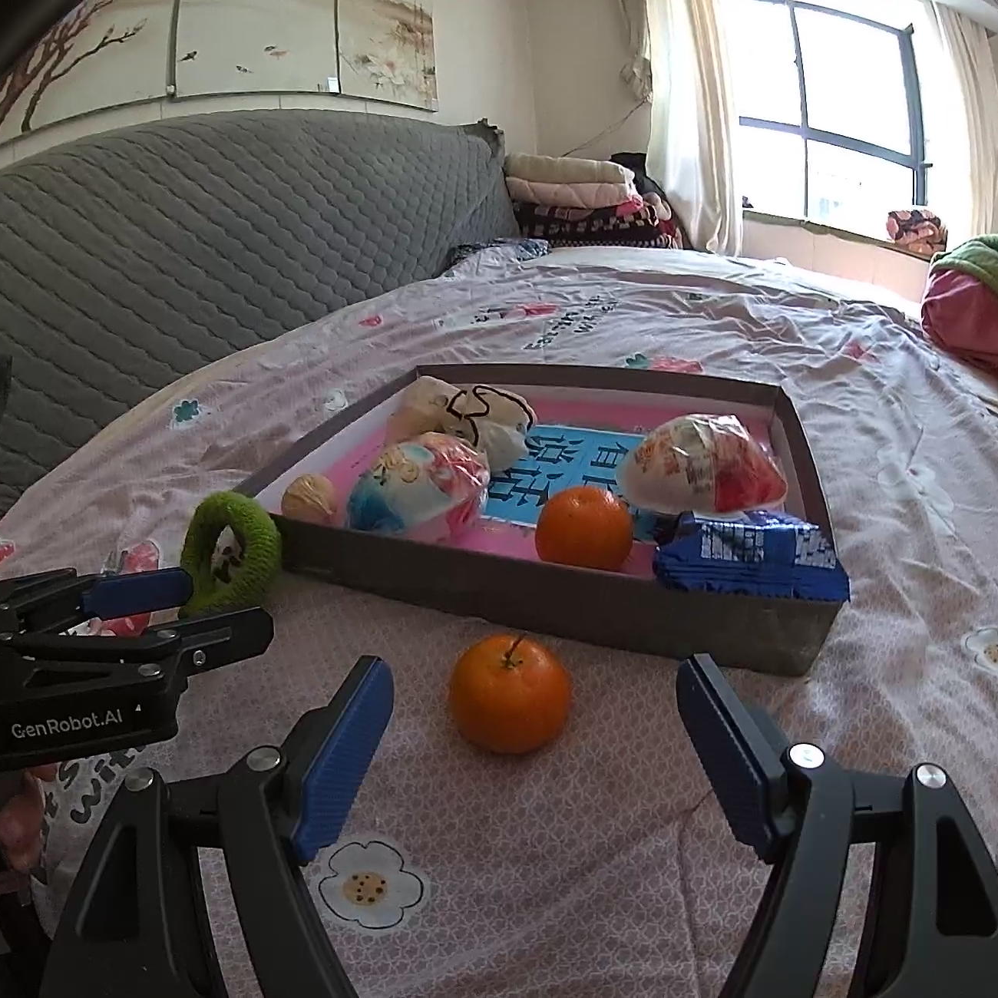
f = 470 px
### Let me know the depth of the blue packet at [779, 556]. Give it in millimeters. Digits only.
138

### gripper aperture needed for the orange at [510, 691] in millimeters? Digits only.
37

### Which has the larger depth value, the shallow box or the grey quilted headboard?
grey quilted headboard

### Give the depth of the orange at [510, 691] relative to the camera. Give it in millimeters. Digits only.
132

